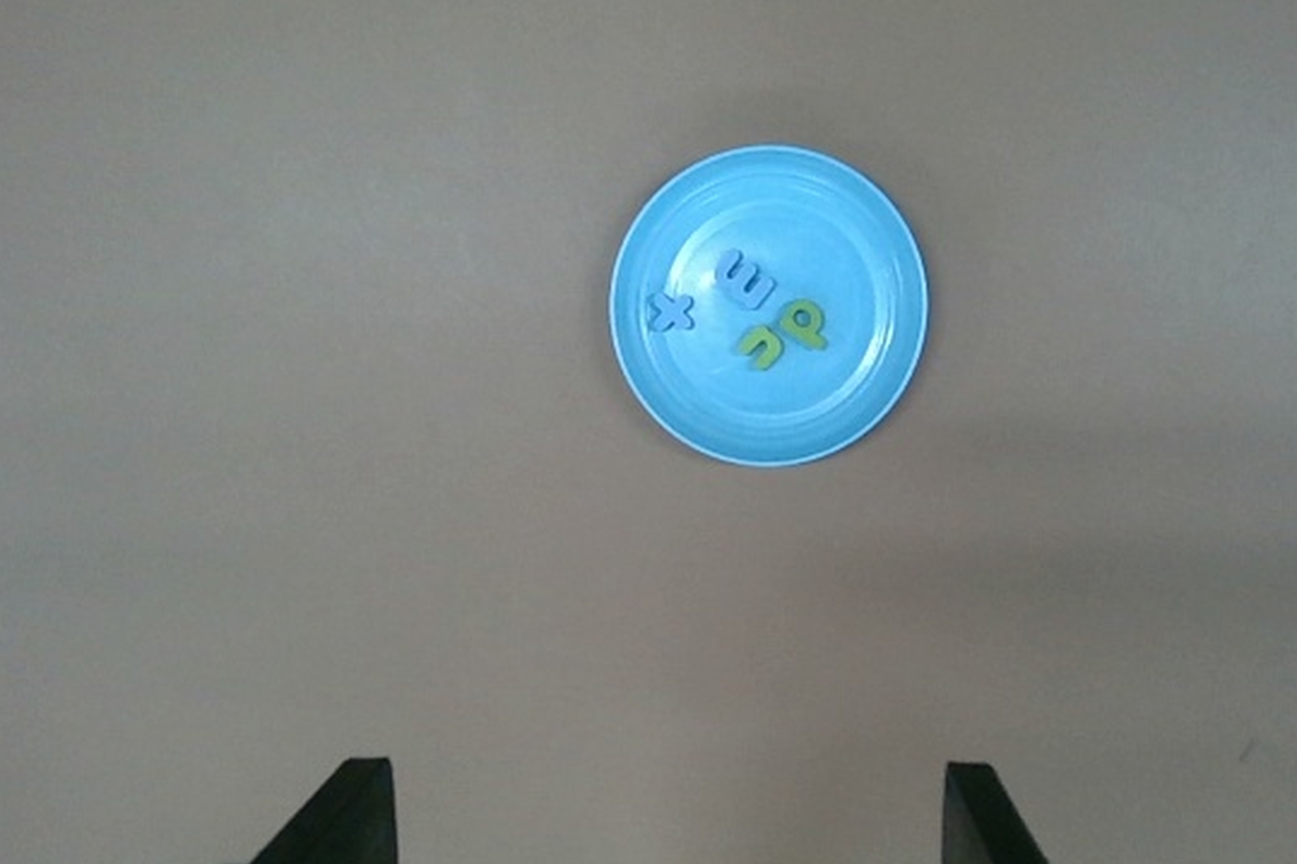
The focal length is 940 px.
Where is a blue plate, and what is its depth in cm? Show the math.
Pixel: (771, 285)
Opposite edges: (657, 194), (880, 417)
Size in pixels = √((880 - 657)² + (417 - 194)²) = 315 px
Actual size ≈ 19.8 cm
Distance from the camera = focal length × actual size / size in pixels = 940 × 19.8 / 315 = 59.1 cm
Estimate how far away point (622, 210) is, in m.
0.60
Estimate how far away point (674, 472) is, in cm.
63.0
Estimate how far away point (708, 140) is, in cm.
59.5
